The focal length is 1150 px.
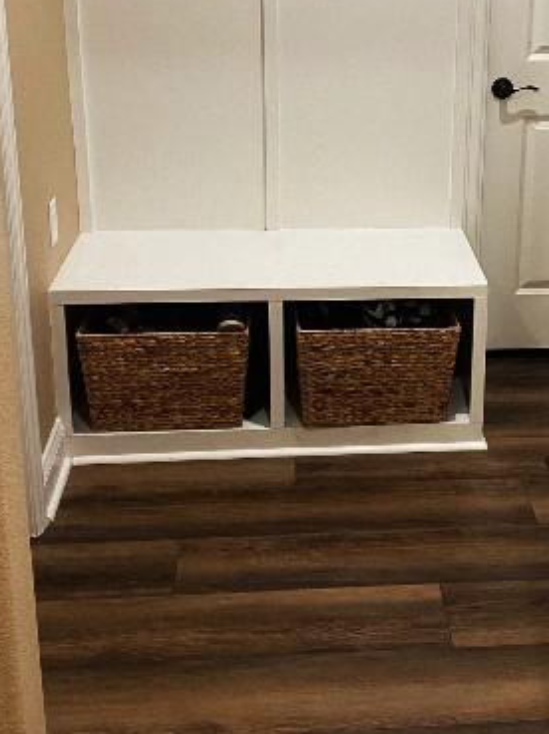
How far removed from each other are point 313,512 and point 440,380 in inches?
19.6

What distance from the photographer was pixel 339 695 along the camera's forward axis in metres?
2.30

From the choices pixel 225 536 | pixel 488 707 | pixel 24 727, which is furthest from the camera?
pixel 225 536

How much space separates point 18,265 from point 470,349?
4.04ft

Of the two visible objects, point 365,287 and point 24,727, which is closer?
point 24,727

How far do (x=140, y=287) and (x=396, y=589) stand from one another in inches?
39.5

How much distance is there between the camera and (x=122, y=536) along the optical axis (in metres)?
2.82

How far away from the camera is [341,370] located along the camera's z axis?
3.03 m

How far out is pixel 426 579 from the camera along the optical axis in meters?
2.62

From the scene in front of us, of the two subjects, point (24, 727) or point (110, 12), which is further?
point (110, 12)

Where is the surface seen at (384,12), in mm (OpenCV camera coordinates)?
(304, -985, 3101)

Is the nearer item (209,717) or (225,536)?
(209,717)

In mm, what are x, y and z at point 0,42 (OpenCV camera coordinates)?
(-578, -687, 2433)

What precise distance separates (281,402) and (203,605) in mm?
686

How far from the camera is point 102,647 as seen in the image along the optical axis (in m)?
2.47

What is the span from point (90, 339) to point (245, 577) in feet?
2.45

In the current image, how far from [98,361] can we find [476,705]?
1.31 m

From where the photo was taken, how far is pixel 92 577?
2683 mm

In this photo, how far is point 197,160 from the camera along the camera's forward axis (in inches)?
128

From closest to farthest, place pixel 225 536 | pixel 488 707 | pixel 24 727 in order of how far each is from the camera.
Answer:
pixel 24 727, pixel 488 707, pixel 225 536

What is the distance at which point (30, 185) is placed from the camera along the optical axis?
8.97 feet

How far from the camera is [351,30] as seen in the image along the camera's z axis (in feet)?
10.2

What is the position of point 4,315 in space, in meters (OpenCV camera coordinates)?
(-0.37, -0.07, 1.62)
